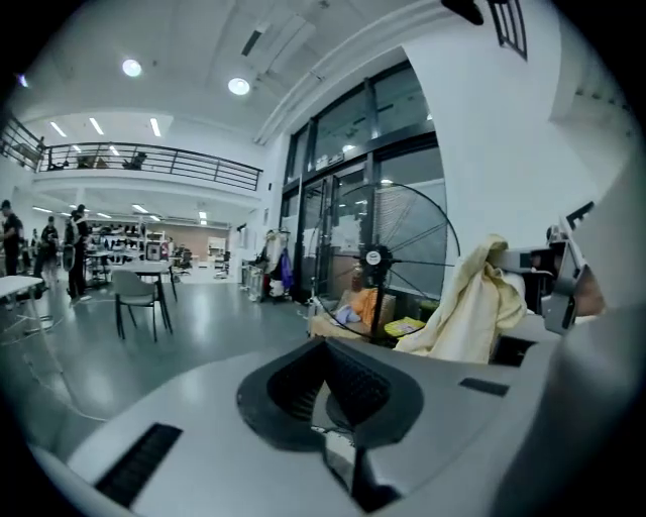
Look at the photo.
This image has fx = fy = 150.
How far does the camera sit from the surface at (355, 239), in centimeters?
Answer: 211.7cm
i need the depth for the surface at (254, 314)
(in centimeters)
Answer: 235.2cm
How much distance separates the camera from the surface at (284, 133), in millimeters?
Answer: 3633mm
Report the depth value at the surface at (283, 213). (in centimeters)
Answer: 393.3cm
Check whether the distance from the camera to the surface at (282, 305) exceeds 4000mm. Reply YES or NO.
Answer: NO
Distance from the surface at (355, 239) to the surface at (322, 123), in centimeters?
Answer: 314.8cm
